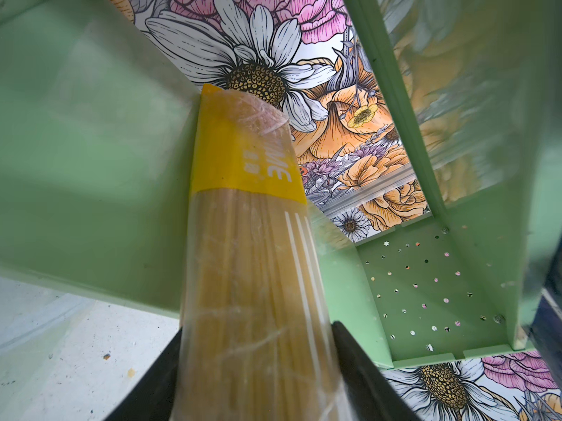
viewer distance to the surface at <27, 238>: 3.2 inches
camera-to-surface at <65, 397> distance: 6.2 inches
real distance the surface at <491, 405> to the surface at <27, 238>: 34.8 inches
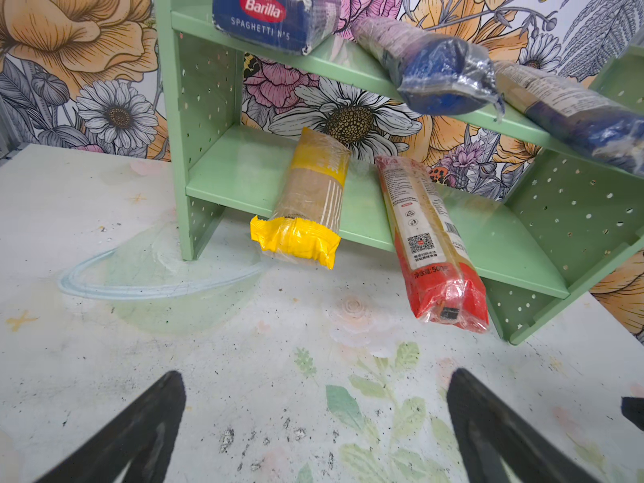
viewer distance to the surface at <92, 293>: 12.6 inches
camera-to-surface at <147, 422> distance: 3.0 inches
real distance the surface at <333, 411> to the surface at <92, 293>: 12.1 inches
